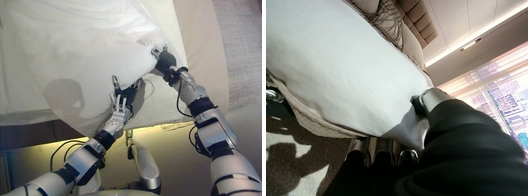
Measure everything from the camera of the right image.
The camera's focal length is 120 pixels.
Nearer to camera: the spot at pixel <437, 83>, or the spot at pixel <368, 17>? the spot at pixel <368, 17>
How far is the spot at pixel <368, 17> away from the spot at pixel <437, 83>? approximately 249 centimetres
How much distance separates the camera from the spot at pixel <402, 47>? approximately 127 centimetres
